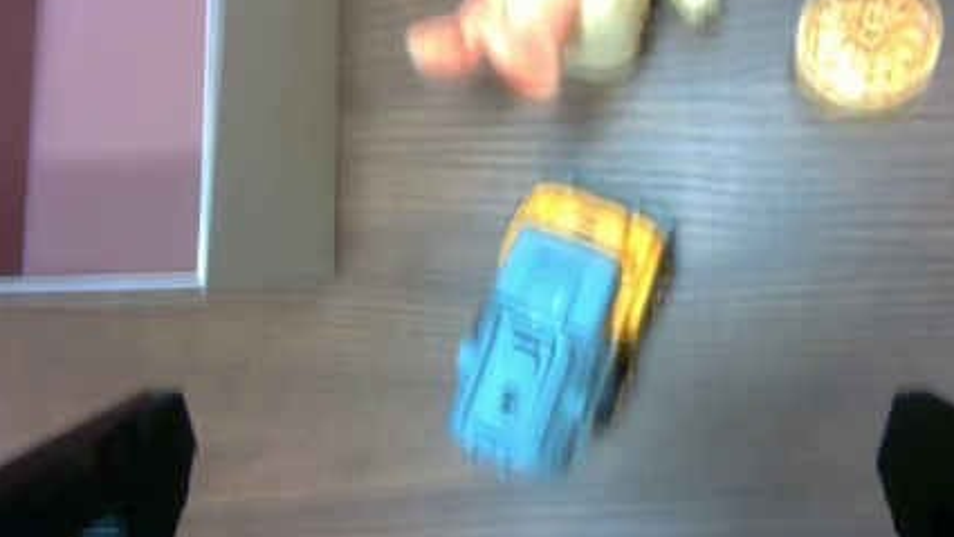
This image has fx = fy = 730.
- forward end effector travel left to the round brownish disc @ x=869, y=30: 19.4 centimetres.
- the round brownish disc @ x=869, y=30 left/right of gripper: Right.
